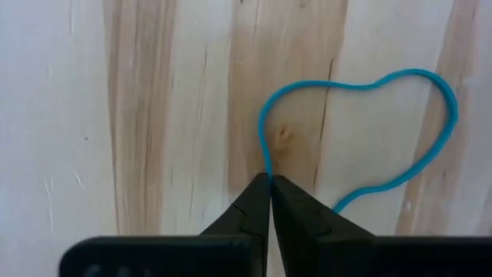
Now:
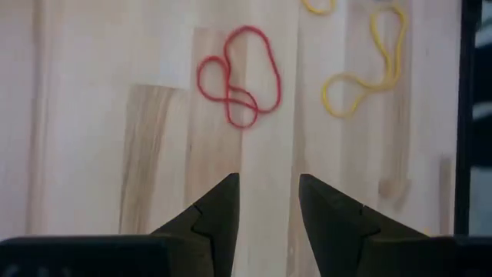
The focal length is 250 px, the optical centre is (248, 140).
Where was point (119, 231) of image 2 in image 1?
[121, 165]
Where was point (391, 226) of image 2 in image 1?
on the gripper
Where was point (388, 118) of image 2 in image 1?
out of view
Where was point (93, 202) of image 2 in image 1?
[48, 93]
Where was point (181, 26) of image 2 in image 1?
out of view
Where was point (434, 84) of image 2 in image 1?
out of view
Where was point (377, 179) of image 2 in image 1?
out of view
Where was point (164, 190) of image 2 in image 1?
[221, 73]
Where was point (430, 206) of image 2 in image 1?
out of view
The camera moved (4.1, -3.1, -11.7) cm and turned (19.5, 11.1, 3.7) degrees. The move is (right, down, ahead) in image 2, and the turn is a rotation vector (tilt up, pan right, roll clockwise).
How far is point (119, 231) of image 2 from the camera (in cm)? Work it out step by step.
Match in image 1: (121, 165)
Lens distortion: small
Without the rotation = (121, 165) rotated by (-19.5, -11.1, -3.7) degrees = (37, 281)
Disparity in x = 37 - 119 = -82 px
Pixels from centre = 37 - 248 = -211 px
Depth = (focal length * move right - pixels from centre * move ahead) / disparity = (250 * 4.1 - (-211) * (-11.7)) / (-82) = (1025 - 2468.7) / (-82) = -1443.7 / (-82) = 17.6 cm
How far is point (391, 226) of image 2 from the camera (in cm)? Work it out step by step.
Match in image 1: it moves with the camera, so can't triangulate
Estimated depth ≈ 6.2 cm
